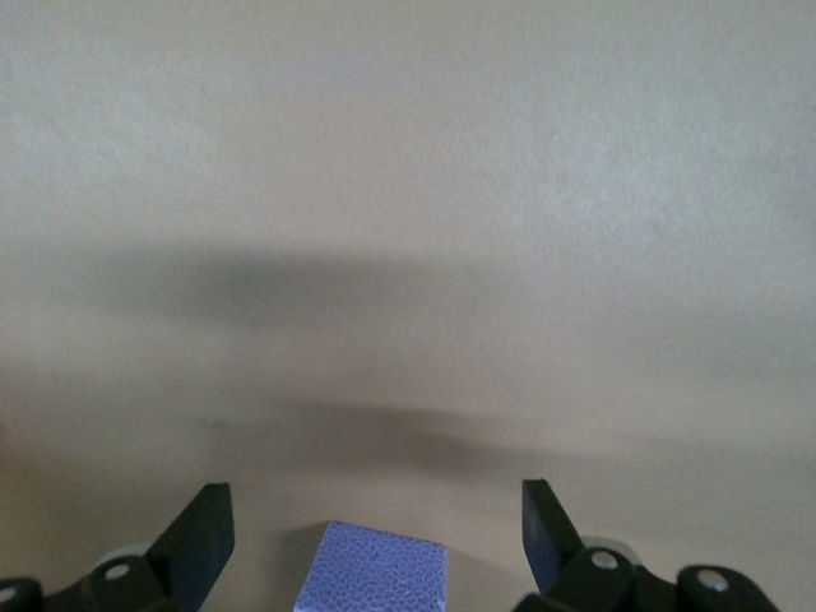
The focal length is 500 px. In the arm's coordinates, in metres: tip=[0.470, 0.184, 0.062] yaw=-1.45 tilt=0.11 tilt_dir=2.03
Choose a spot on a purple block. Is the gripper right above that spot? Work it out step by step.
Purple block: pixel (366, 570)
Spot straight below the gripper: (401, 414)
Offset right in the image ≈ -0.014 m
Offset up in the image ≈ -0.065 m
Image right, in the arm's axes = (cos(yaw), sin(yaw)) = (cos(-1.45), sin(-1.45)) = (0.121, -0.993)
Image up, in the arm's axes = (-sin(yaw), cos(yaw)) = (0.993, 0.121)
Move = offset right × image right + offset up × image up = -0.014 × (0.121, -0.993) + (-0.065) × (0.993, 0.121) = (-0.066, 0.006) m
Goal = tip + move = (0.470, 0.184) + (-0.066, 0.006) = (0.404, 0.190) m
Length of the move = √((-0.066)² + 0.006²) = 0.066 m
Lined up (within 0.02 m)? 0.066 ≥ 0.02, so no
